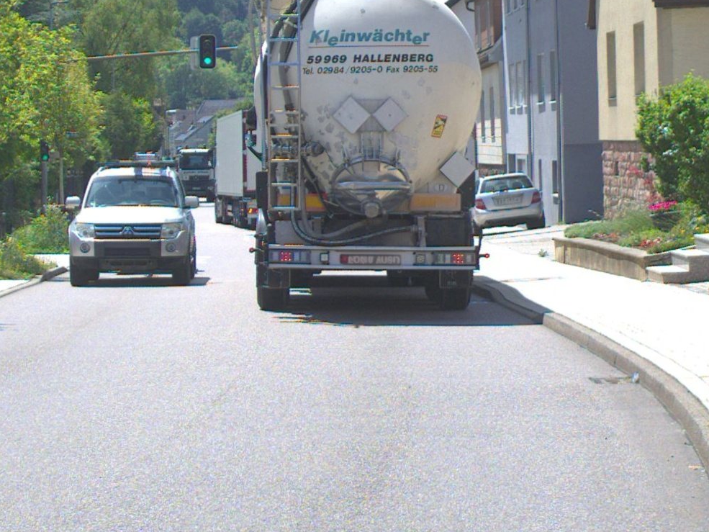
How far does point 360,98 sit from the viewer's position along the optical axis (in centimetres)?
2630

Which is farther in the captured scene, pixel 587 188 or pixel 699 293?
pixel 587 188

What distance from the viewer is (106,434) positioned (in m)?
14.5

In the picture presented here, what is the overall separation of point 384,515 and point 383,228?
15.8 metres

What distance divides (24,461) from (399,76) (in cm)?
1354

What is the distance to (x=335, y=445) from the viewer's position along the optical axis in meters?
14.1

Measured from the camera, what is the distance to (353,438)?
14.5 metres

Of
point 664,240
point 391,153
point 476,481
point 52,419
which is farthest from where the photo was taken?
point 664,240

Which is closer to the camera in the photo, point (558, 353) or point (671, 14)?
point (558, 353)

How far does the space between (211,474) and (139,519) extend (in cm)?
174

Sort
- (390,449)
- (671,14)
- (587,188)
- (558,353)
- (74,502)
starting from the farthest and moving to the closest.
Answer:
(587,188), (671,14), (558,353), (390,449), (74,502)

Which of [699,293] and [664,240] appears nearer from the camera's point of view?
[699,293]

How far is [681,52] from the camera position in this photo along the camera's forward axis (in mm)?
44919

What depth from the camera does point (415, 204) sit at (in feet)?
88.3

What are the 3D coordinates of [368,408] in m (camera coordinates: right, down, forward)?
(0.09, 0.93, 16.26)

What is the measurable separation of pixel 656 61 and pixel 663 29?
25.3 inches

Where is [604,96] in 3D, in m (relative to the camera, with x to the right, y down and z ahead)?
(6.06, -4.08, 59.85)

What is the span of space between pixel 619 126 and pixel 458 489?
159 ft

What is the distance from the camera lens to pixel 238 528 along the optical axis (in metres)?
10.9

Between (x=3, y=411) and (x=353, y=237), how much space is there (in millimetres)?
10837

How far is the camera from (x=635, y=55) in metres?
51.5

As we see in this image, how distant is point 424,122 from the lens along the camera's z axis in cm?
2638

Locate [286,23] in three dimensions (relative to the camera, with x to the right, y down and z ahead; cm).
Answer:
(-81, -287, 2934)
